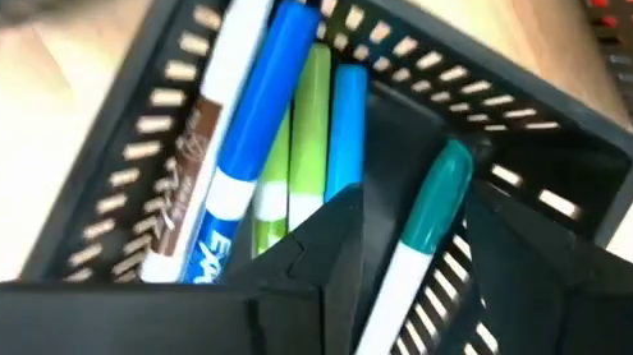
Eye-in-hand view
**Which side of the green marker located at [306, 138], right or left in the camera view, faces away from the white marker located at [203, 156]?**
Right

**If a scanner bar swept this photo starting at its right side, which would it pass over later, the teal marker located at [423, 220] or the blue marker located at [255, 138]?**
The blue marker

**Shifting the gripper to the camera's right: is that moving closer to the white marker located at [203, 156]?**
No

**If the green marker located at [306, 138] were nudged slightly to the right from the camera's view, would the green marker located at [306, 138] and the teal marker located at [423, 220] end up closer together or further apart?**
Closer together

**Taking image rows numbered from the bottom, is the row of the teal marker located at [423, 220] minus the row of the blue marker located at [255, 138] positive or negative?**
Negative

